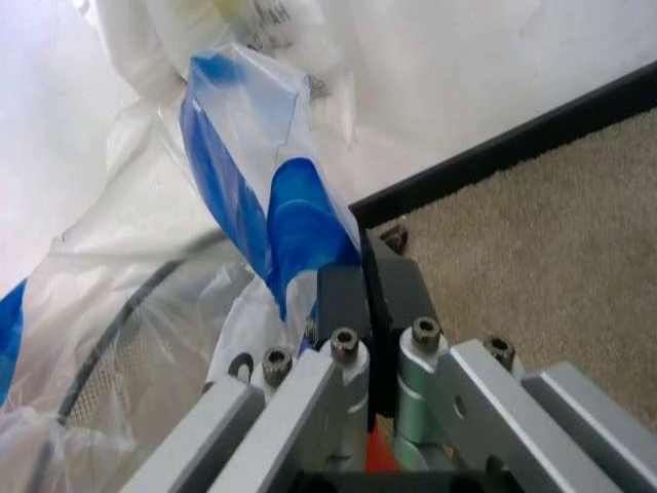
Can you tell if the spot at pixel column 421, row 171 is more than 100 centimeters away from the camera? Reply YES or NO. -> NO
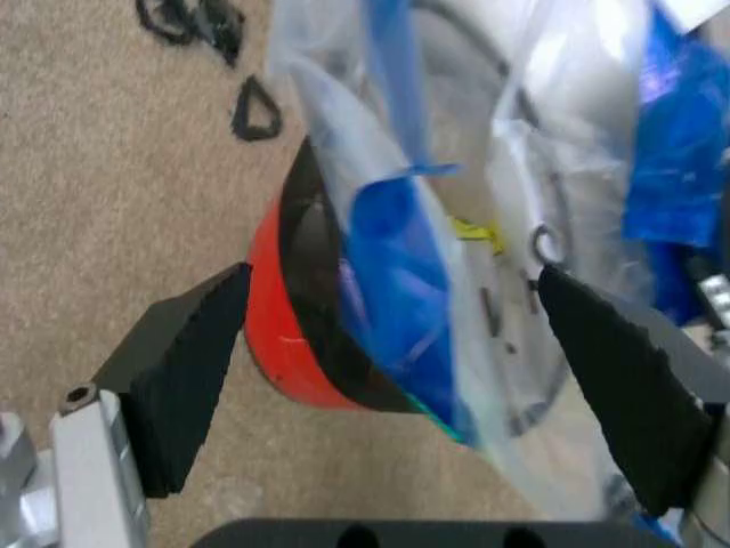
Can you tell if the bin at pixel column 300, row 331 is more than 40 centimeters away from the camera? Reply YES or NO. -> NO
